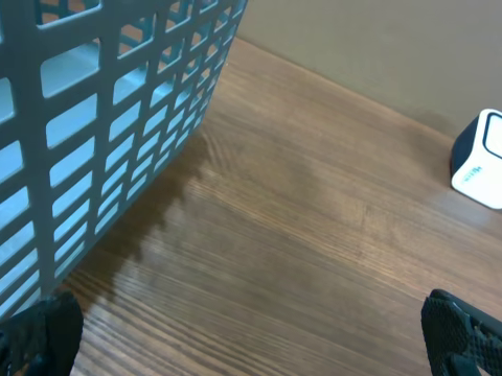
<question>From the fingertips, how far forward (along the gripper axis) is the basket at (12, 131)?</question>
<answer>0.025 meters</answer>
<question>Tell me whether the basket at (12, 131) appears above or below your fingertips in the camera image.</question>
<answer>above</answer>
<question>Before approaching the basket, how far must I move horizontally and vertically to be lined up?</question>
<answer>left: 0.071 meters; up: 0.044 meters</answer>
